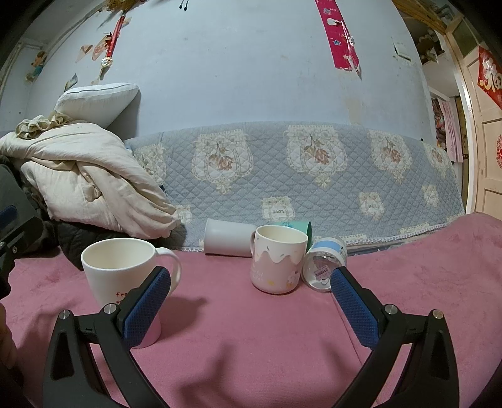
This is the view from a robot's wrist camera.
Which way, left or right, would the plain white cup seen at (227, 237) travel in the picture if someone kicked it straight away from the blue-banded cup seen at (324, 265)?

left

If you trim the photo inward from its right edge, which gets cut off first, the blue-banded cup seen at (324, 265) or the plain white cup seen at (227, 237)?

the blue-banded cup

